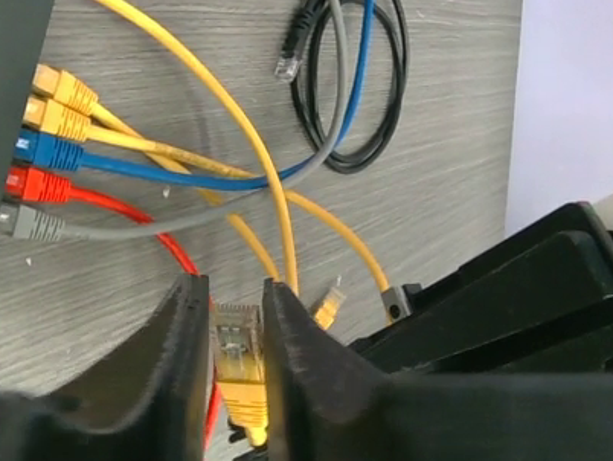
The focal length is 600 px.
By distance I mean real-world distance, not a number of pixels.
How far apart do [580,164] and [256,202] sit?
482 mm

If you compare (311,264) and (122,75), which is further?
(311,264)

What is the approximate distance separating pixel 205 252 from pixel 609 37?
0.54 meters

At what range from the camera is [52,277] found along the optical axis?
0.847 ft

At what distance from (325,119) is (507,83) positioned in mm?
340

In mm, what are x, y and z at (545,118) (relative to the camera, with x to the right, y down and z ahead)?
(272, -129, 710)

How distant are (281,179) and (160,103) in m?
0.09

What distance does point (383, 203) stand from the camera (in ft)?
1.61

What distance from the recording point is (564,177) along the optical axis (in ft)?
2.34

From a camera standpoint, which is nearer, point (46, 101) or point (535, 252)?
point (535, 252)

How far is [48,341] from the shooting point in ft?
0.86

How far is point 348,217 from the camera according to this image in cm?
45.1

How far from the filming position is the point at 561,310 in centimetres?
18.1

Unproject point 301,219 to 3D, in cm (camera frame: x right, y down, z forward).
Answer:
(-0.4, -0.8, 40.2)

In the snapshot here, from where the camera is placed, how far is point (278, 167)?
37.4cm

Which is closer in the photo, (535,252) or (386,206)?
(535,252)

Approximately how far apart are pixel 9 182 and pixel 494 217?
58.2 cm

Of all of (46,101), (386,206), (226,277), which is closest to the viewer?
(46,101)

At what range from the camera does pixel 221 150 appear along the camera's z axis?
33.2 cm

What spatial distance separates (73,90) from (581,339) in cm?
20.3

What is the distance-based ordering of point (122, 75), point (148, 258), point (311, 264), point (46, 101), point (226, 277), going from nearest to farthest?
point (46, 101), point (122, 75), point (148, 258), point (226, 277), point (311, 264)

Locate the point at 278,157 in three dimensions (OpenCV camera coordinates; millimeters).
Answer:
(-18, -45, 373)

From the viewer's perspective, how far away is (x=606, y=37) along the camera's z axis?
65.9 cm
